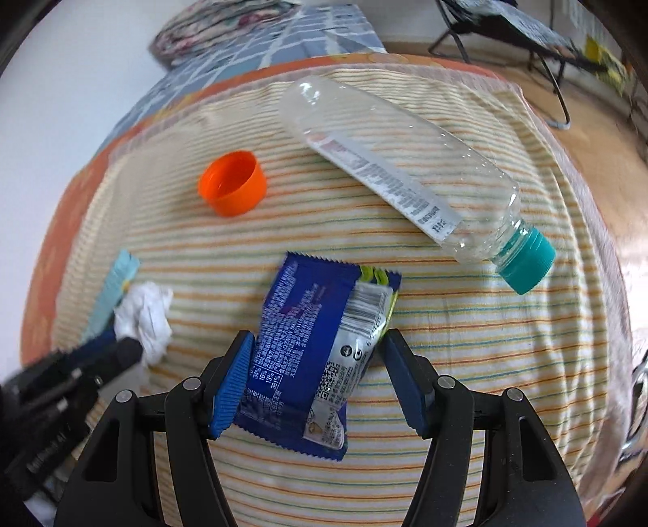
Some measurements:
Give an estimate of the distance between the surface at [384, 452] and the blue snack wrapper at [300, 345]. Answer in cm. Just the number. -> 7.0
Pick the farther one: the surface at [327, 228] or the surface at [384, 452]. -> surface at [327, 228]
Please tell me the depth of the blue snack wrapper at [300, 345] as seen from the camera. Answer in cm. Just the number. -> 10.6
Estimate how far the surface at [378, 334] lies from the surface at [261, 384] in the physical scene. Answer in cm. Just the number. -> 5.7
